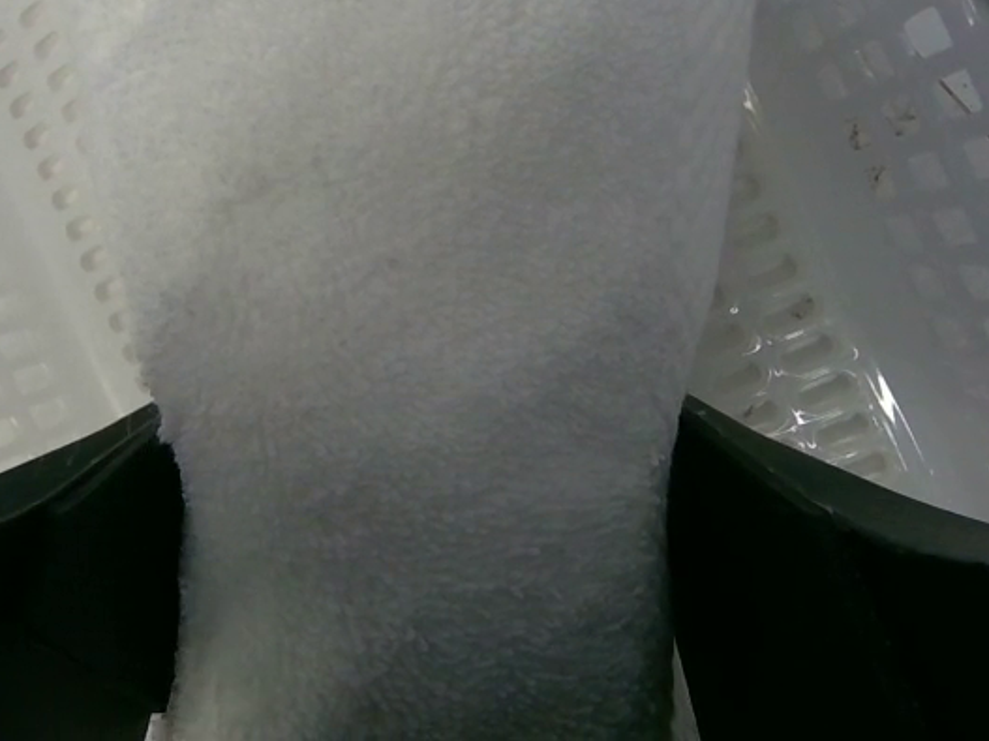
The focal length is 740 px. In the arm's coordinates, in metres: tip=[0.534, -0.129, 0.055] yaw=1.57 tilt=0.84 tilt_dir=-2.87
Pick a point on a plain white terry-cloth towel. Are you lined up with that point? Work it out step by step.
Plain white terry-cloth towel: pixel (415, 87)
Going straight down, the gripper lands at: (426, 393)
Error right in the image: about 0.014 m
Error up in the image: about 0.050 m
Image right, in the arm's axes = (cos(yaw), sin(yaw)) = (cos(1.57), sin(1.57)) = (0.001, 1.000)
Image up, in the arm's axes = (-sin(yaw), cos(yaw)) = (-1.000, 0.001)
Move = error right * image right + error up * image up = 0.014 * (0.001, 1.000) + 0.050 * (-1.000, 0.001) = (-0.050, 0.014) m
New position = tip + move = (0.534, -0.129) + (-0.050, 0.014) = (0.484, -0.115) m
Length of the move = sqrt((-0.050)^2 + 0.014^2) = 0.052 m
Lined up (within 0.02 m)? 0.052 >= 0.02, so no
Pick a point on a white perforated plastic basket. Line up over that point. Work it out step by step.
White perforated plastic basket: pixel (862, 340)
Going straight down, the gripper lands at: (426, 393)
Error right in the image: about 0.086 m
Error up in the image: about 0.009 m
Image right, in the arm's axes = (cos(yaw), sin(yaw)) = (cos(1.57), sin(1.57)) = (0.001, 1.000)
Image up, in the arm's axes = (-sin(yaw), cos(yaw)) = (-1.000, 0.001)
Move = error right * image right + error up * image up = 0.086 * (0.001, 1.000) + 0.009 * (-1.000, 0.001) = (-0.009, 0.086) m
New position = tip + move = (0.534, -0.129) + (-0.009, 0.086) = (0.525, -0.043) m
Length of the move = sqrt((-0.009)^2 + 0.086^2) = 0.086 m
Lined up before moving (within 0.02 m)? 0.086 >= 0.02, so no
